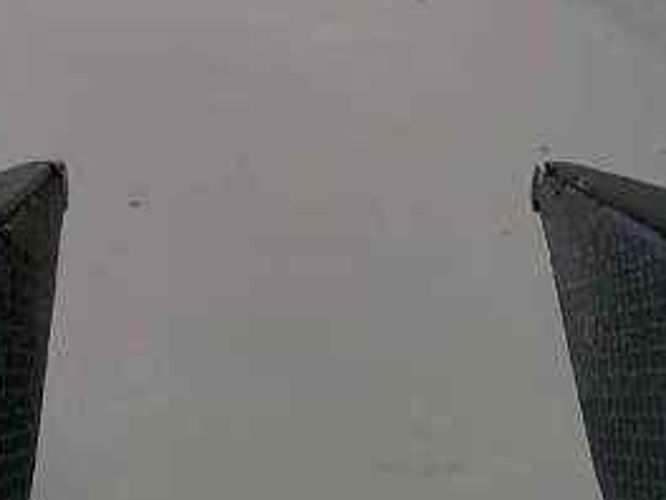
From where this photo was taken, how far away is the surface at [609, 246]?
Depth: 3.5 in.
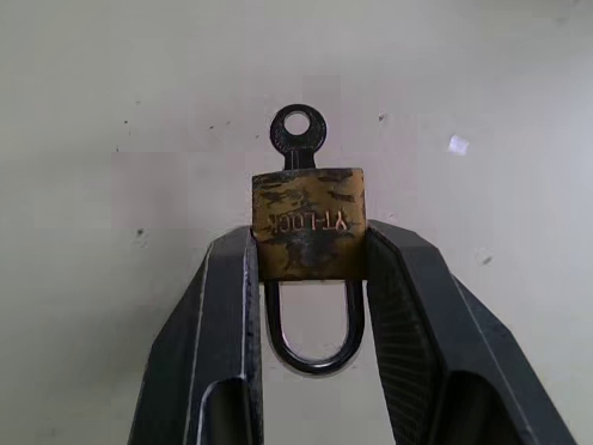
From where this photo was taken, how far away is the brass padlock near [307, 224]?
Depth: 3.7 in.
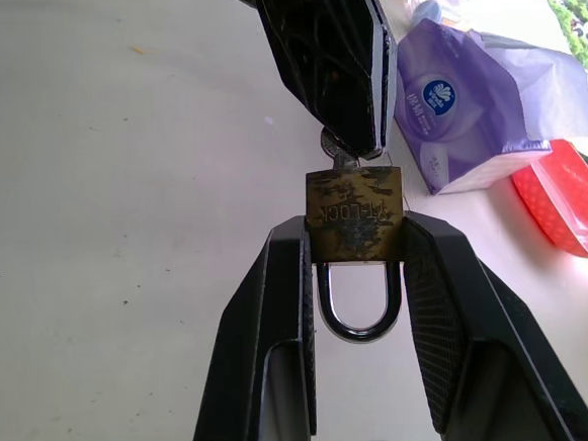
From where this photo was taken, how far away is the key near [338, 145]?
Depth: 4.4 in.
